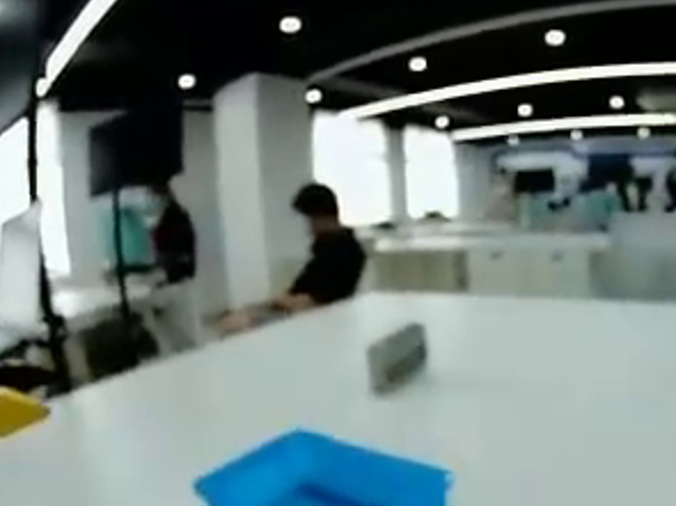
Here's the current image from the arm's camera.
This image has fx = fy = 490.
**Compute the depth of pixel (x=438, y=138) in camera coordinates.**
Around 584.9 centimeters.

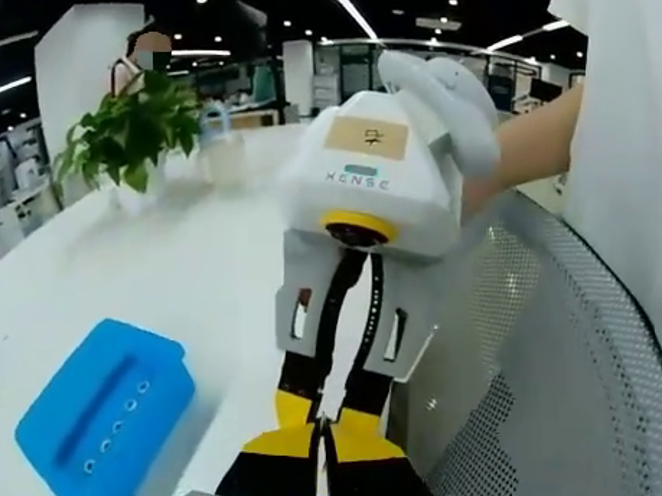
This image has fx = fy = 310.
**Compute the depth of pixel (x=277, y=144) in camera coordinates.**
Around 110.7 centimeters.

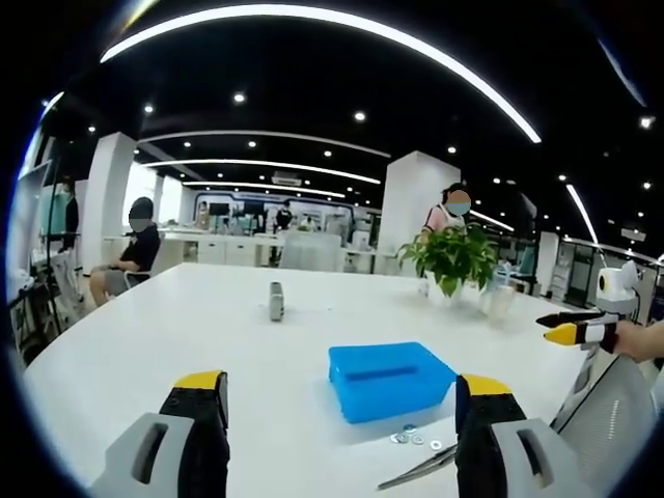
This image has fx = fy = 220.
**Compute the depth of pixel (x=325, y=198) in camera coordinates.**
Around 504.9 centimeters.

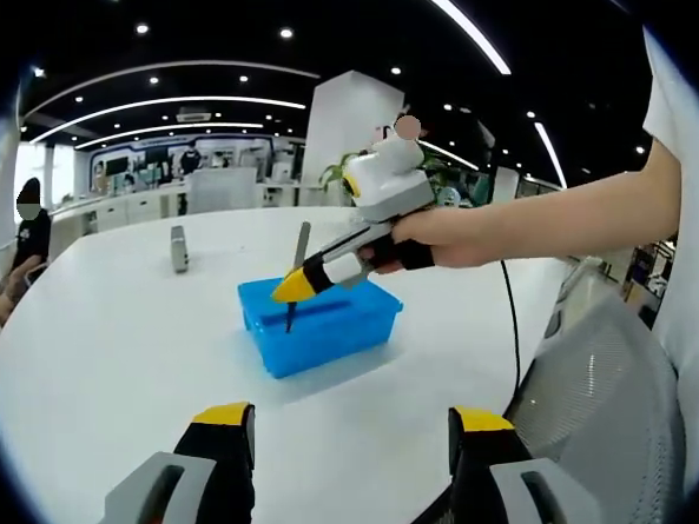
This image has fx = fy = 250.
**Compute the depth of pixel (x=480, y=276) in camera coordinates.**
Around 60.0 centimeters.

